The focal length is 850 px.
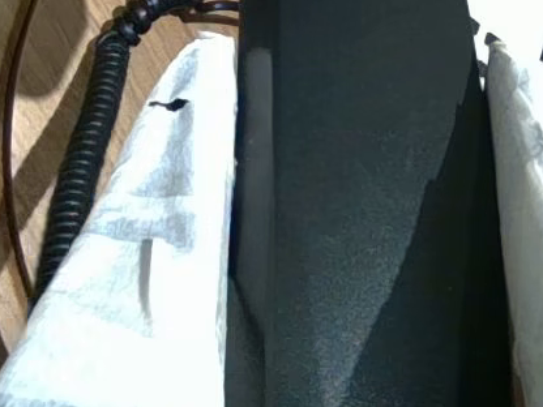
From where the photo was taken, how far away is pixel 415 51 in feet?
0.383

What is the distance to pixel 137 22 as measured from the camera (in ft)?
1.263

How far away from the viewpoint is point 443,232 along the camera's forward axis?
0.343 feet

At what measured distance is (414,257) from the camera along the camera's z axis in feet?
0.340

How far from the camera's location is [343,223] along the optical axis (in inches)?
4.15

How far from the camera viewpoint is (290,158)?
10.5cm

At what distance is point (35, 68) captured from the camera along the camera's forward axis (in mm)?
359
